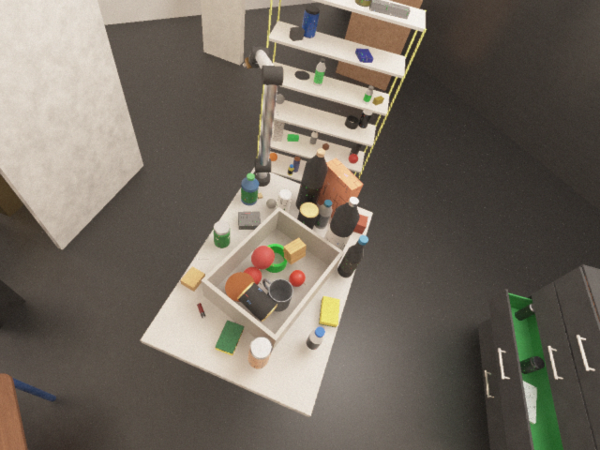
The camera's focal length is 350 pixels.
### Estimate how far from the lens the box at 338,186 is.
~1.33 m

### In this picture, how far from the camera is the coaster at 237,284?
~1.16 m

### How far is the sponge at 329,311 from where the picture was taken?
~1.20 m

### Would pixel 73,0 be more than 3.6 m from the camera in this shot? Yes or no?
no

